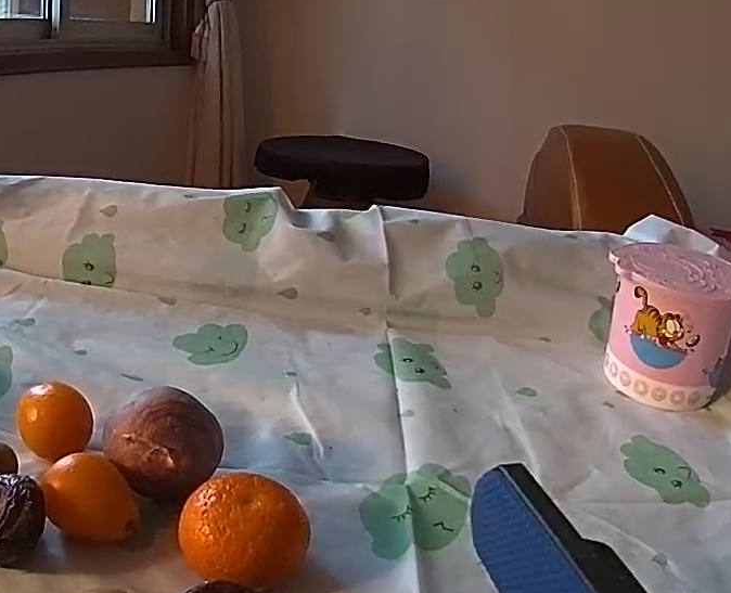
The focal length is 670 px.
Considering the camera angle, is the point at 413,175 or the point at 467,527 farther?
the point at 413,175

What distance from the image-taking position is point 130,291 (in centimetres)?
45.8

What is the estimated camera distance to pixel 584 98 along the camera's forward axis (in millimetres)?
2348

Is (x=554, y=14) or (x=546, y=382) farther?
(x=554, y=14)

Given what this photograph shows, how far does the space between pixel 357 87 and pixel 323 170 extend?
0.62 meters

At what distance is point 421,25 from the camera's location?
241.9 cm

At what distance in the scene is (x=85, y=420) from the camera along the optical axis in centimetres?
27.0

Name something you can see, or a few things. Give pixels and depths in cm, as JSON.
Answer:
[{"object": "oval orange fruit", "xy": [90, 495], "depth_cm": 22.2}, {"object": "pink cartoon cup", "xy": [676, 336], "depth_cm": 38.4}, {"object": "purple-brown passion fruit", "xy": [163, 441], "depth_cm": 24.1}]

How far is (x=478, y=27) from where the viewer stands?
236.7 cm

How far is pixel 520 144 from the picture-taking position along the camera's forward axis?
8.111 feet

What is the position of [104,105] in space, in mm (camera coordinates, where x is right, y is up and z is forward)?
(-801, 606, 1915)

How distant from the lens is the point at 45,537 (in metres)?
0.23

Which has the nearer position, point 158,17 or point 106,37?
point 106,37

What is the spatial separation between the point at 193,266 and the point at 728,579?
15.55 inches

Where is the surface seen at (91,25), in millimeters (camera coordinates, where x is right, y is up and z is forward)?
(-833, 869, 1855)

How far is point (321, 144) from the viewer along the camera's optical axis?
232.5 cm

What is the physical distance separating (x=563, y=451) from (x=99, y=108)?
75.80 inches

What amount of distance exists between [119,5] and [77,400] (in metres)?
2.22
